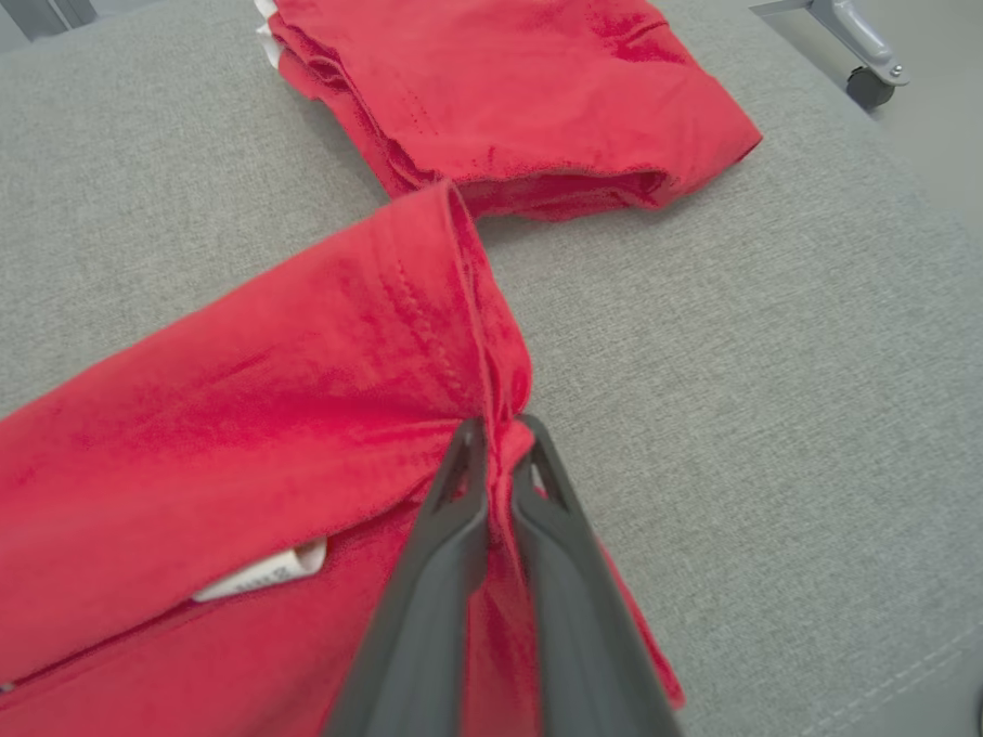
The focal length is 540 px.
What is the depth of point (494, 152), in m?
0.175
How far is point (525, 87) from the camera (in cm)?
20.0
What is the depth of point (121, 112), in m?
0.257
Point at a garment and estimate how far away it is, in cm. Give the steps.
Location: (544, 101)
Edges: (332, 110), (740, 110)
Span in pixels = 740 - 332 = 408 px
Actual span ≈ 15.9 cm
Depth = focal length × actual span / span in pixels = 540 × 15.9 / 408 = 21.0 cm
